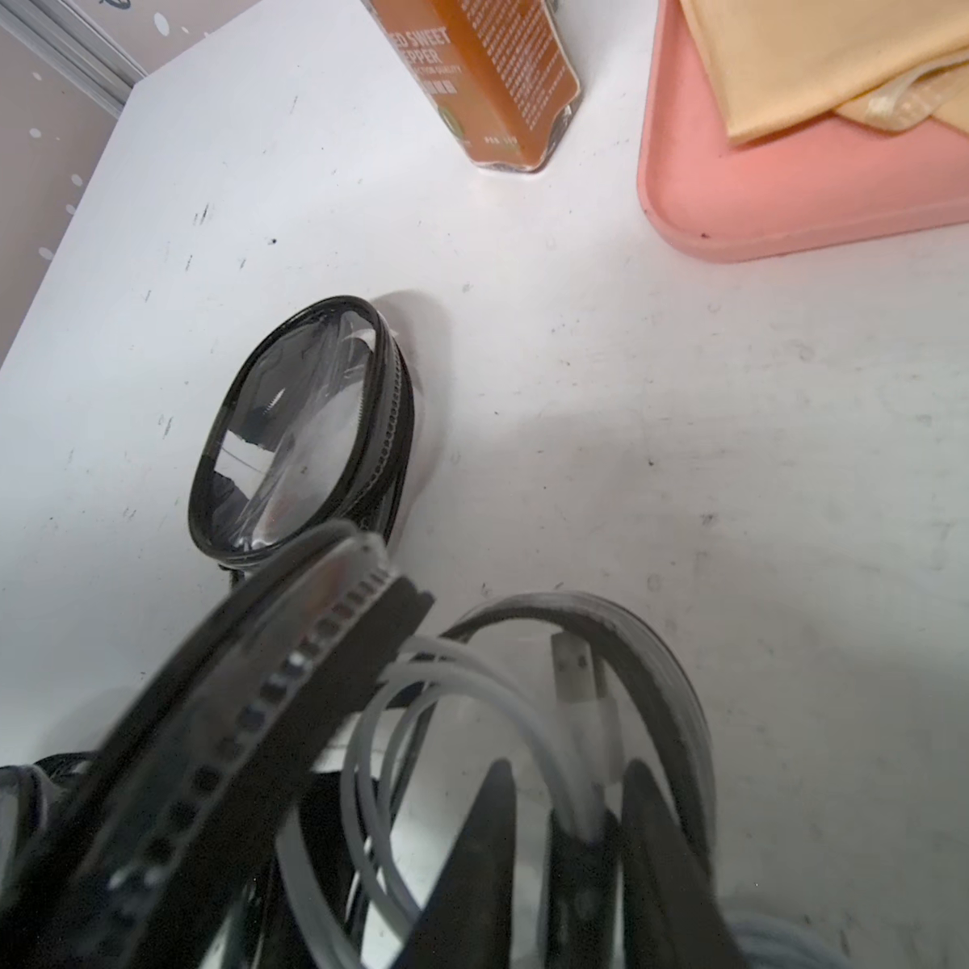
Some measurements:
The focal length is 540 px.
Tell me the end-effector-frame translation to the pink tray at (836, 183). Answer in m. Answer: 0.077 right, 0.089 up, 0.114 forward
